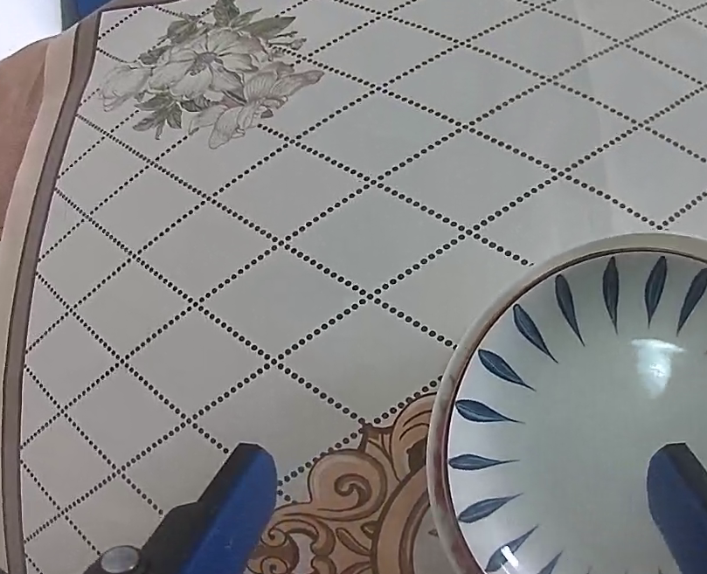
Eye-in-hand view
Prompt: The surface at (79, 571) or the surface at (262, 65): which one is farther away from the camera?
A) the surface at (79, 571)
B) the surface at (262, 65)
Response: B)

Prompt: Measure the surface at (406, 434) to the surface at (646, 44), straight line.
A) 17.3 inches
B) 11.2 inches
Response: B)

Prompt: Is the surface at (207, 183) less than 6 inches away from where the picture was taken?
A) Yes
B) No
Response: B)

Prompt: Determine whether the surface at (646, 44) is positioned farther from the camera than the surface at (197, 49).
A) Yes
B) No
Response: B)

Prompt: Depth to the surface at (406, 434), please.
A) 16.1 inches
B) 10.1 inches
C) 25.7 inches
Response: B)

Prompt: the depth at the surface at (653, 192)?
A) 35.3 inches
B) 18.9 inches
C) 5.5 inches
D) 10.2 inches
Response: D)

